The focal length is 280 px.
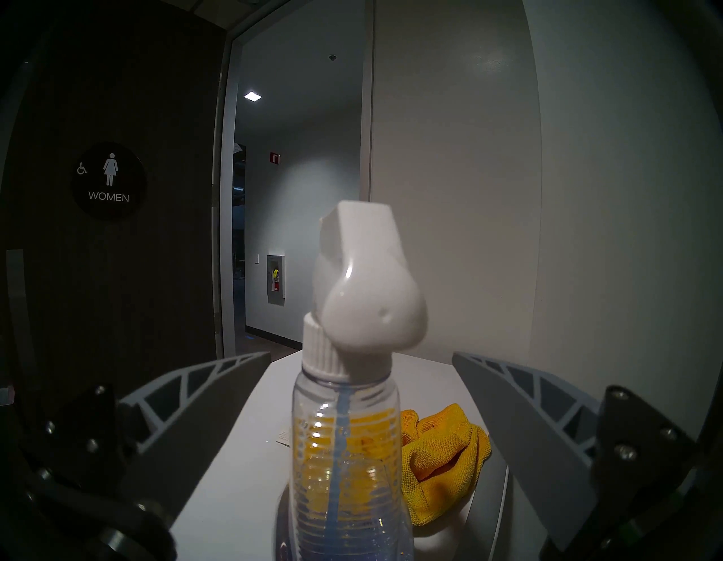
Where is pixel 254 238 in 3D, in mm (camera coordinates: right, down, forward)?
(-1459, -590, 3695)

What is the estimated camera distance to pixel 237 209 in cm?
379.3

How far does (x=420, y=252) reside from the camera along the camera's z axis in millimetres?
706

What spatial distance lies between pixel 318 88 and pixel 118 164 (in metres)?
2.02

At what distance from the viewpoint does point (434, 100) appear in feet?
2.12

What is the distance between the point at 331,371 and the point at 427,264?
2.111 feet

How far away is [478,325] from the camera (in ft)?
2.09

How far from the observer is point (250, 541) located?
0.652ft

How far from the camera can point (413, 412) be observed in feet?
1.29

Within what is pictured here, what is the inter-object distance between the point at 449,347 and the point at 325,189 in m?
2.56

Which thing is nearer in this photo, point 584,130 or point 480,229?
point 584,130

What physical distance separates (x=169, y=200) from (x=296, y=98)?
6.617ft

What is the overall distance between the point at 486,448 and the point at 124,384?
1312 millimetres

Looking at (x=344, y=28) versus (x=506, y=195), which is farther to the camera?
(x=344, y=28)

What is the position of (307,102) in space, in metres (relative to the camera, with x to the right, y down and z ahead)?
(-0.520, -1.777, 2.556)

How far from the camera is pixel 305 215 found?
3097 millimetres

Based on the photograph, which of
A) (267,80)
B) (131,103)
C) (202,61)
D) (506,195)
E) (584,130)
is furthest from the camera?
(267,80)

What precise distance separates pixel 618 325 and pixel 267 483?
450 millimetres

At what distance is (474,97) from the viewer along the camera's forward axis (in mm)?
591

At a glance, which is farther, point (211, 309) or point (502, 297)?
point (211, 309)

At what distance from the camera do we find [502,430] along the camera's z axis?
3.09 inches

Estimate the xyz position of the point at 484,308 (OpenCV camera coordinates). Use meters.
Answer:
(0.289, 0.062, 0.626)

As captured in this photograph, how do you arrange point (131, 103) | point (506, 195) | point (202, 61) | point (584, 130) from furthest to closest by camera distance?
1. point (202, 61)
2. point (131, 103)
3. point (506, 195)
4. point (584, 130)
